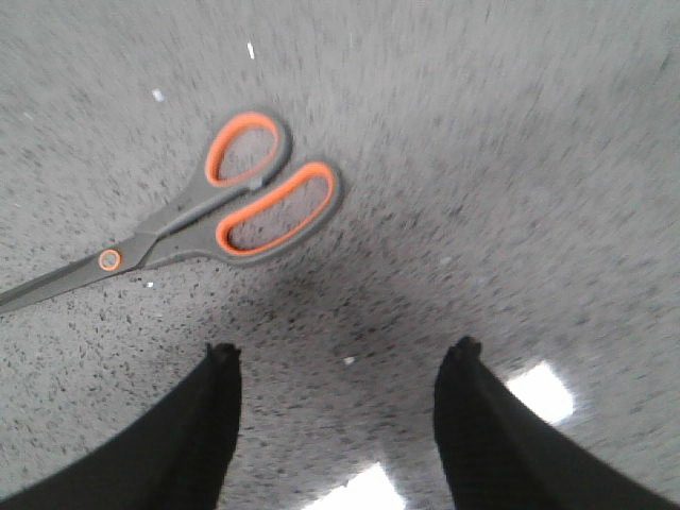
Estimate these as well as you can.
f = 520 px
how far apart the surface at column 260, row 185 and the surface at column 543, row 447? Roughly 20.6 cm
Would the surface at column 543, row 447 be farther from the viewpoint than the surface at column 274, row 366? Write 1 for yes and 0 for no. 0
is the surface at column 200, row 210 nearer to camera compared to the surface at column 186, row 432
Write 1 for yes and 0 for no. 0
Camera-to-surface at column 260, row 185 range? Roughly 26.2 cm
